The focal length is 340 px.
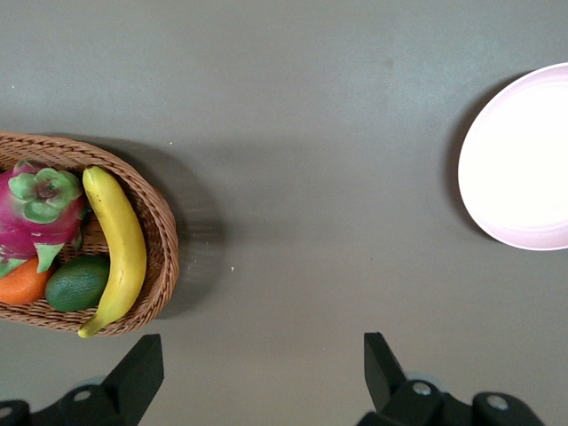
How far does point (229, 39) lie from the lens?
1.258 feet

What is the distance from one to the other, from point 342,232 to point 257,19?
0.860 feet

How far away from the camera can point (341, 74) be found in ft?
1.246

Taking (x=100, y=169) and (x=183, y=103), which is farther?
(x=183, y=103)

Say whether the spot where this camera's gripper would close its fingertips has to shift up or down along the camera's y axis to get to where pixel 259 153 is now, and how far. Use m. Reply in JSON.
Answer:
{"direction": "up", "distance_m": 0.132}

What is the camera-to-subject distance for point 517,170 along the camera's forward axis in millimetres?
378

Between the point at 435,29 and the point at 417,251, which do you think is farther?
the point at 417,251

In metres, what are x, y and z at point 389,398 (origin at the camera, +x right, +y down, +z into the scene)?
(0.034, 0.060, 0.112)

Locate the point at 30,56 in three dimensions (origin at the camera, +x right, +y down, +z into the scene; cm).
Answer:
(-31.0, -19.2, 41.3)

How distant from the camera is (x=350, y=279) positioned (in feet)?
1.460

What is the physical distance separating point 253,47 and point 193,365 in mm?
444

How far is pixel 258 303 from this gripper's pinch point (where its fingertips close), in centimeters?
31.3

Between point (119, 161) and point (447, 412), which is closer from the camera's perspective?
point (447, 412)

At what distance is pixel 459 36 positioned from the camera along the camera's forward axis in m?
0.357

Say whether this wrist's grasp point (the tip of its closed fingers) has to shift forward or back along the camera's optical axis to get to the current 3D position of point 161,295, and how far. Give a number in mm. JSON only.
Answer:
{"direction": "forward", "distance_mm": 238}

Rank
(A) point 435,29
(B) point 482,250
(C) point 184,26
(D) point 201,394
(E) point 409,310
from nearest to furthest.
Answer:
(A) point 435,29
(C) point 184,26
(B) point 482,250
(E) point 409,310
(D) point 201,394

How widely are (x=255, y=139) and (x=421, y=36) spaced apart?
8.33 inches

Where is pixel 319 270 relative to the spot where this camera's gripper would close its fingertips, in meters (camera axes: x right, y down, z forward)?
(0.055, 0.013, 0.283)

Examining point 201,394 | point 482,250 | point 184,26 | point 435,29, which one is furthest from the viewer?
point 201,394

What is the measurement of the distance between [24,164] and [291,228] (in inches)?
11.83

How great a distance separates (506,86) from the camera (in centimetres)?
36.4

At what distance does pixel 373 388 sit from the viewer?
0.440ft

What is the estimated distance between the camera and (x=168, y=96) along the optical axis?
0.407 meters

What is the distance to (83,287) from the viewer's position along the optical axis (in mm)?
411

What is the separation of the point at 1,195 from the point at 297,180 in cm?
31.0

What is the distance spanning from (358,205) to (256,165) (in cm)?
13.3

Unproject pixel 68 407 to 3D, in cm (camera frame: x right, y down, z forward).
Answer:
(-6.2, 5.6, 9.8)
